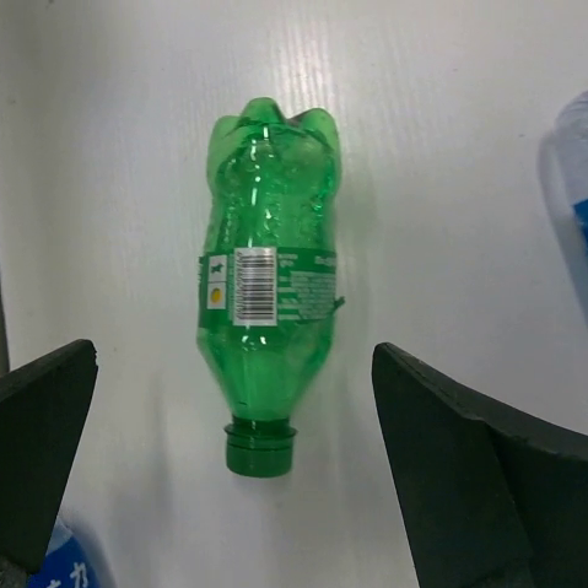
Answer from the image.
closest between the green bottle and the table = green bottle
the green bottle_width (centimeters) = 5.6
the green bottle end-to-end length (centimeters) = 15.7
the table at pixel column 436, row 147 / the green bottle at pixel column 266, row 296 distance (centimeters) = 12.8
